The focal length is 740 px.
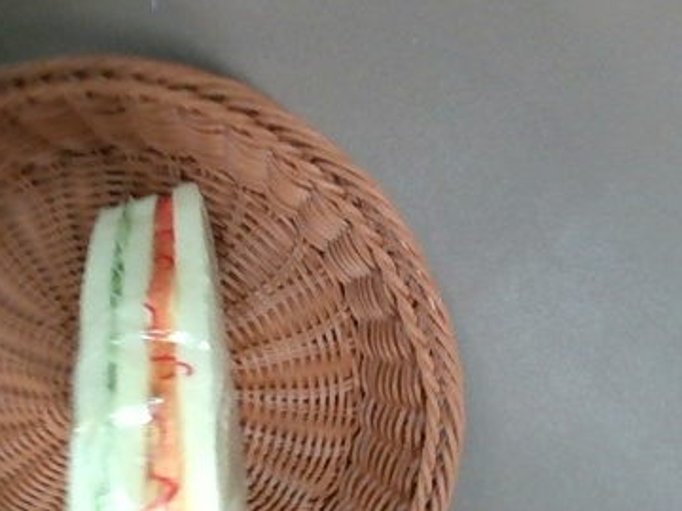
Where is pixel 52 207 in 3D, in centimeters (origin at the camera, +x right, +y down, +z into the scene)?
(-13.0, -2.2, 32.0)

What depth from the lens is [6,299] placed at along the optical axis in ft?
1.07

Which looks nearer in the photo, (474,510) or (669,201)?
(669,201)

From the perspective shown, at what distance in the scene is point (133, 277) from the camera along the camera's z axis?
0.896 ft

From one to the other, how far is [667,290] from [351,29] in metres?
0.18

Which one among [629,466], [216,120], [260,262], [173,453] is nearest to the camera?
[173,453]

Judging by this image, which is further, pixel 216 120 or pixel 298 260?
pixel 298 260

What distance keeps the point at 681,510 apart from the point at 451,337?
0.553 ft

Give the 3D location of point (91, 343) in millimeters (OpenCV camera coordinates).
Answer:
(-91, 32, 260)

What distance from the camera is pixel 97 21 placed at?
1.045 ft

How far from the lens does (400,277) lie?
0.29 meters

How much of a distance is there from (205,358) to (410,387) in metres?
0.09

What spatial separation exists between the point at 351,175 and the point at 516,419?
155 millimetres

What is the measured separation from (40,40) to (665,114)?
0.28 m

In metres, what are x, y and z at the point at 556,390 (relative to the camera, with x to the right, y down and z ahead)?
(0.100, 0.064, 0.355)

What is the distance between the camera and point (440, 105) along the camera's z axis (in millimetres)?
330

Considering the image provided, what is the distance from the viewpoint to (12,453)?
337 millimetres

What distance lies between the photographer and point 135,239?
28.6cm

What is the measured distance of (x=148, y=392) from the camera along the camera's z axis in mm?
245

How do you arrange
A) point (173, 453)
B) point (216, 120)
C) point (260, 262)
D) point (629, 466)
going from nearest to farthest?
point (173, 453)
point (216, 120)
point (260, 262)
point (629, 466)

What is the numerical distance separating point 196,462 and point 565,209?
20.1 centimetres

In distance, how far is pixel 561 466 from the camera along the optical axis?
0.36 metres

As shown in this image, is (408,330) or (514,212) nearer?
(408,330)
